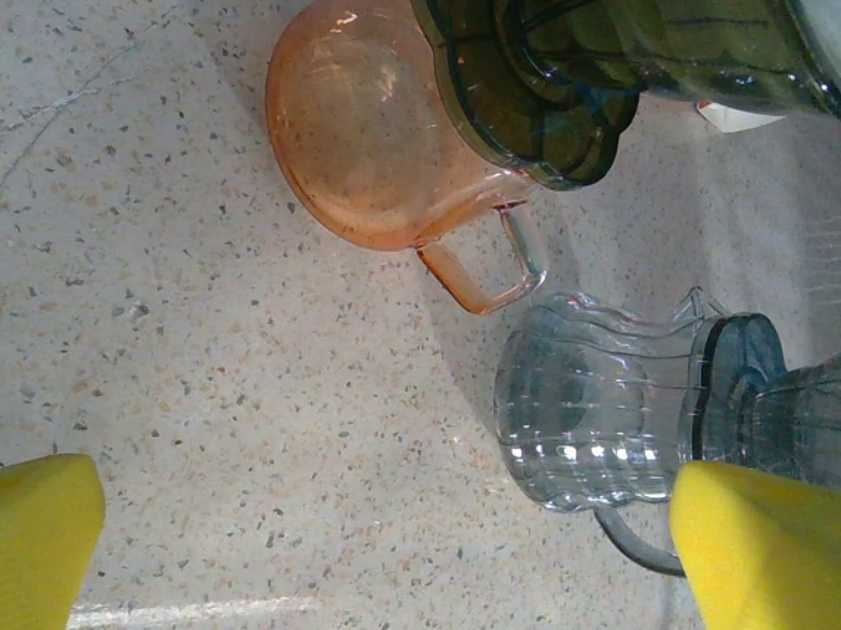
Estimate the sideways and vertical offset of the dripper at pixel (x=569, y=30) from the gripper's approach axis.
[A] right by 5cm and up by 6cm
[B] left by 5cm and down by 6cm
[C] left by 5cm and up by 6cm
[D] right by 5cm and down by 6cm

A

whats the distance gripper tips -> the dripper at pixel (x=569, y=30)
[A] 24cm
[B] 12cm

B

